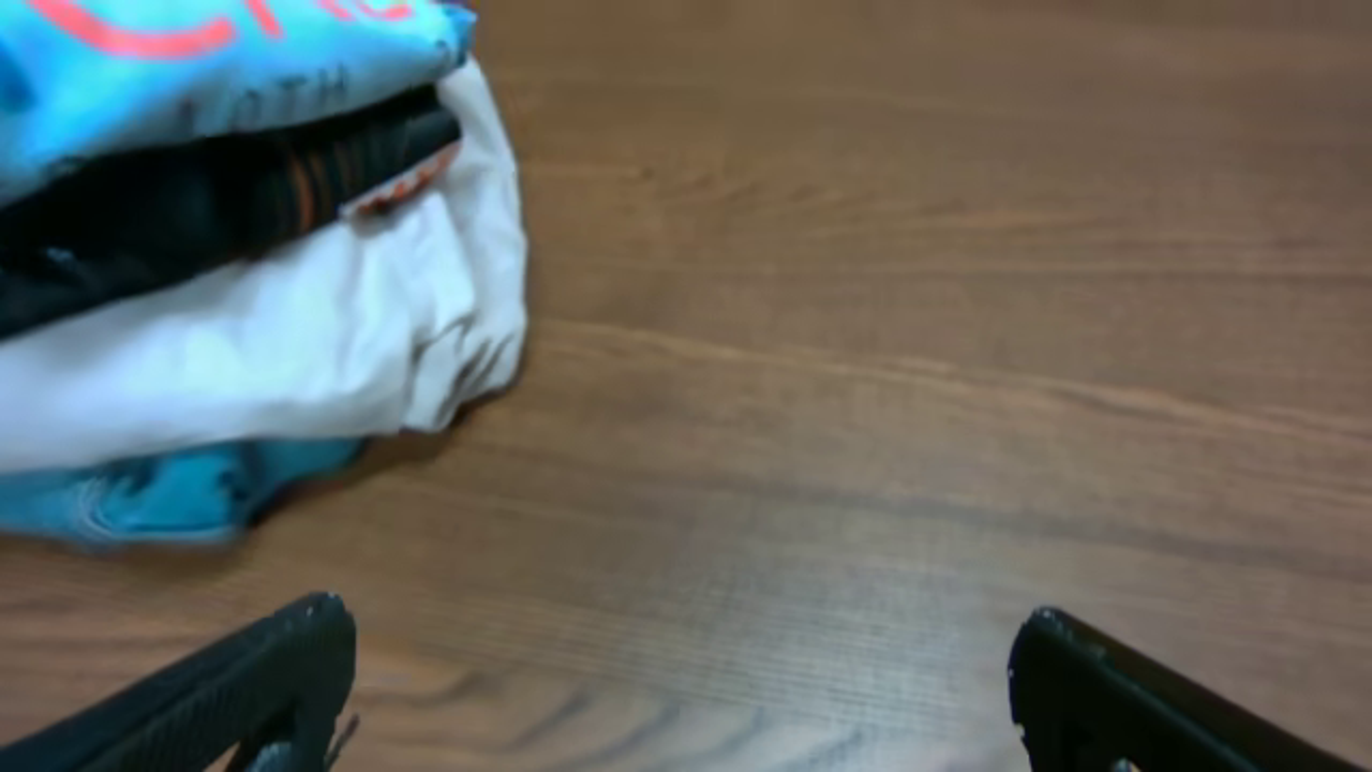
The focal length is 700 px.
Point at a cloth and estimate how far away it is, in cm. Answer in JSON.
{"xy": [326, 342], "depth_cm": 24.0}
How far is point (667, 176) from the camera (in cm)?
40.0
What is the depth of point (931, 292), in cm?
35.1
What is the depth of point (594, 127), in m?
0.43
